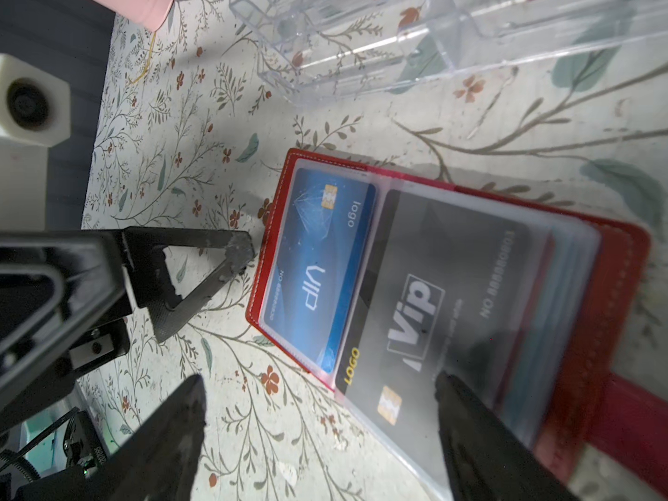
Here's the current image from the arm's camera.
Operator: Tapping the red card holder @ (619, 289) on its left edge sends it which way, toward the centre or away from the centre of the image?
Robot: Away from the centre
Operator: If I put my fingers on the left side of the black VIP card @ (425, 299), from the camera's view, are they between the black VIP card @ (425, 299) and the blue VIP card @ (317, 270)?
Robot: Yes
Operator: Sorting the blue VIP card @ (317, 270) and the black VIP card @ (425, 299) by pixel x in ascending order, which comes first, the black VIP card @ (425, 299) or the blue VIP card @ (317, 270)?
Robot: The blue VIP card
